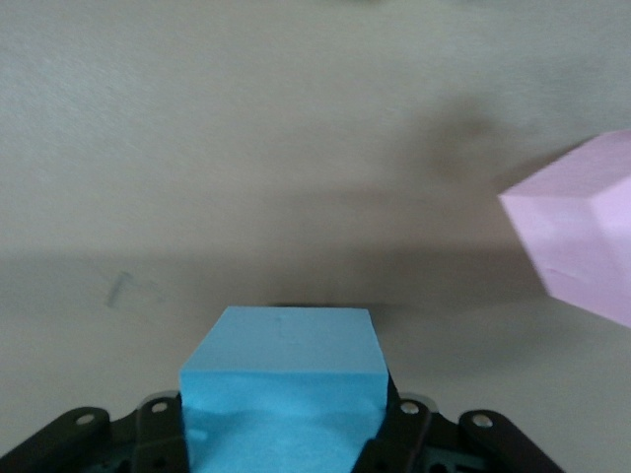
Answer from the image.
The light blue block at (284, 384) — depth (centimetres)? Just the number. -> 11.1
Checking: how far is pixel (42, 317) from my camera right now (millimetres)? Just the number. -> 186
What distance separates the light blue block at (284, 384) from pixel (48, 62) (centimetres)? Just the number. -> 17.5
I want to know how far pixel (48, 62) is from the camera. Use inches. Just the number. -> 6.7
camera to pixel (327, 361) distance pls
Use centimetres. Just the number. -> 12.0
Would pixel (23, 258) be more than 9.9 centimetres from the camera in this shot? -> yes
